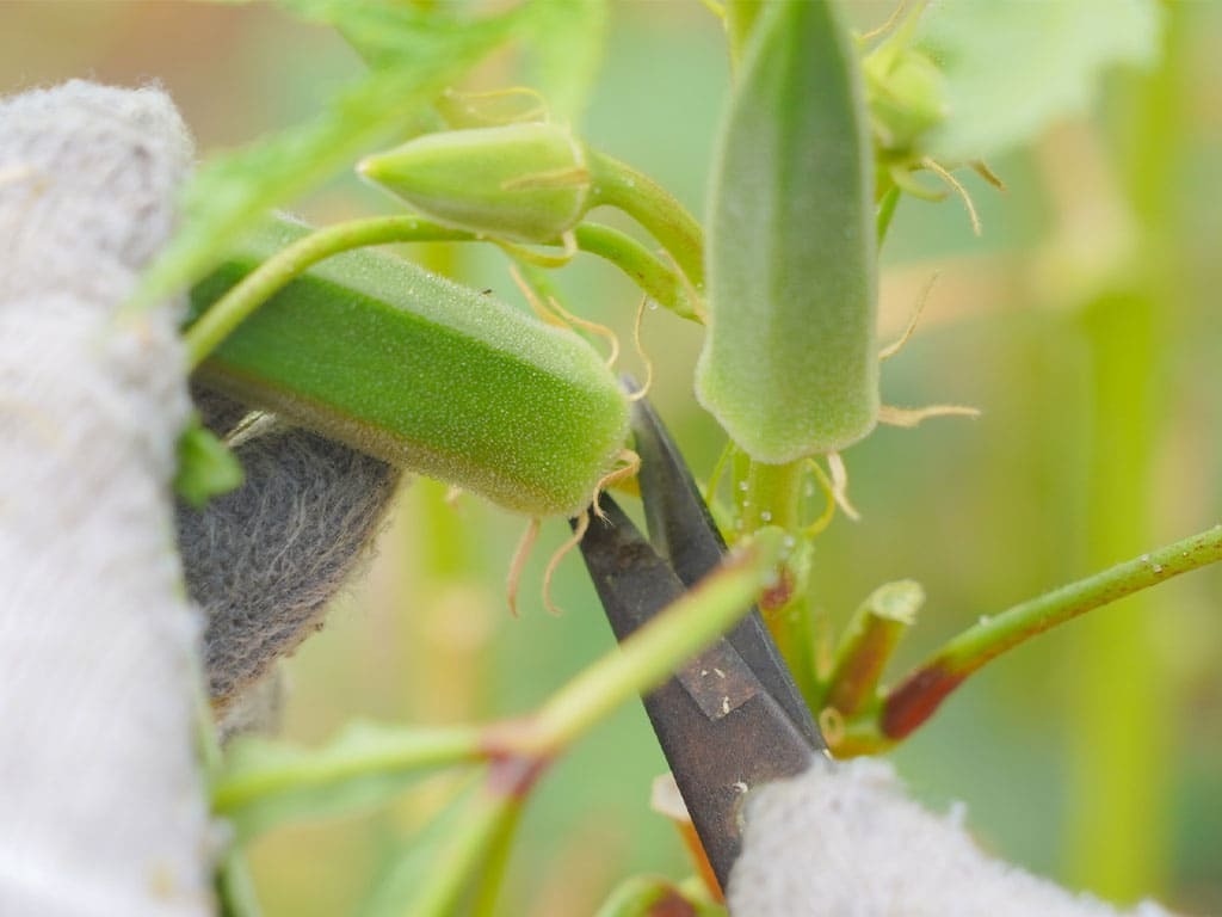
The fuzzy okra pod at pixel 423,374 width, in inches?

approx. 0.8 inches

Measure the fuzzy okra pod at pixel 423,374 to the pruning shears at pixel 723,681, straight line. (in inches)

approx. 1.8 inches

